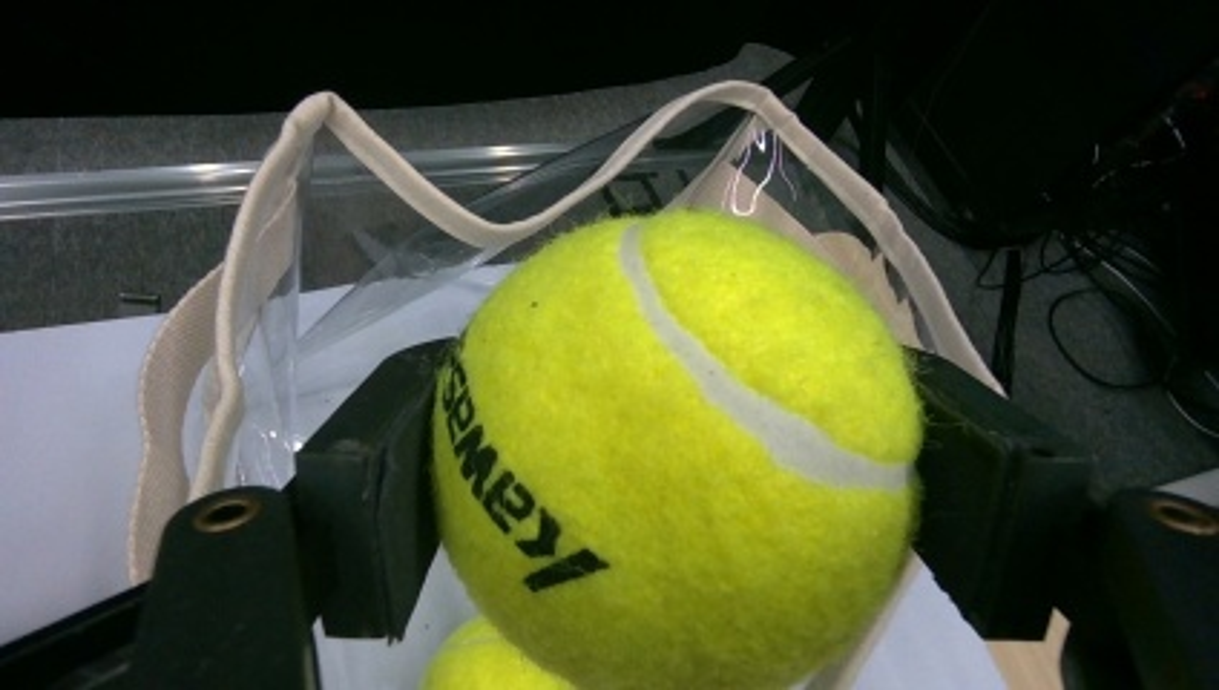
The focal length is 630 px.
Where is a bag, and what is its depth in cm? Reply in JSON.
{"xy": [240, 406], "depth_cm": 12.6}
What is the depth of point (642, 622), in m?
0.066
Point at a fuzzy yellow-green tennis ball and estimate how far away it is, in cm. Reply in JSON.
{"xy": [679, 418], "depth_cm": 6.4}
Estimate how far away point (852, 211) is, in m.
0.267
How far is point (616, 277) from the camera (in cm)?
7.1
